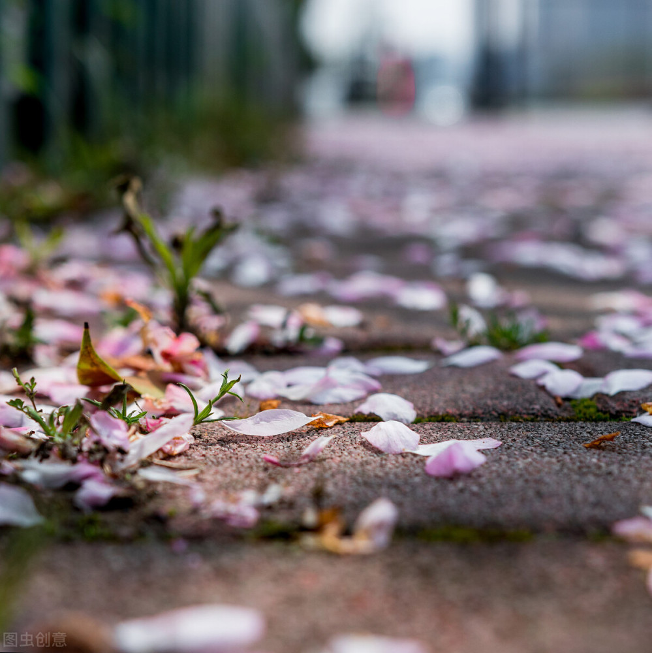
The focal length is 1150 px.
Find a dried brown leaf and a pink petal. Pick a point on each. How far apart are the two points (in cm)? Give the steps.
Dried brown leaf: pixel (326, 420), depth: about 29.8 cm
Pink petal: pixel (269, 422), depth: about 28.9 cm
Gap across the image: about 1.4 cm
Depth gap = 29.8 - 28.9 = 0.9 cm
Straight-line distance = sqrt(gap across the image^2 + depth gap^2) = sqrt(1.4^2 + 0.9^2) = 1.7 cm
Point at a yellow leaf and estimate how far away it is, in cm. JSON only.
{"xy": [93, 364], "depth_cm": 29.5}
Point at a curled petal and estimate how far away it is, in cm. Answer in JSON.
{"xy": [455, 460], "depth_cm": 26.6}
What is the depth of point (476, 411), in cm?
31.1
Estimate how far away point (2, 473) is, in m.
0.26
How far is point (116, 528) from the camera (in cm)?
24.3
